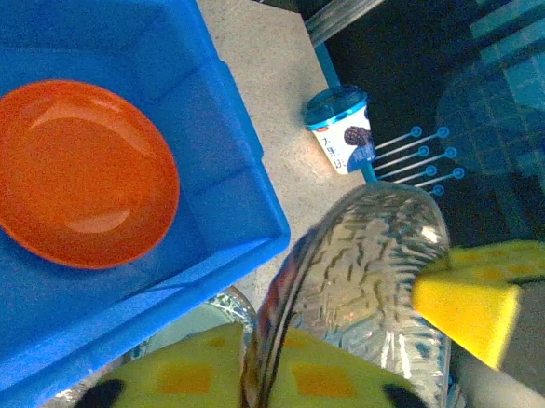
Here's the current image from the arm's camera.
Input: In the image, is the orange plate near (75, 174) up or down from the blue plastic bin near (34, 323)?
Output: Up.
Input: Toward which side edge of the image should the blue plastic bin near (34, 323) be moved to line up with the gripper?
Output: Right.
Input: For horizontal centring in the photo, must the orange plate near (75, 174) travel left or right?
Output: Right.
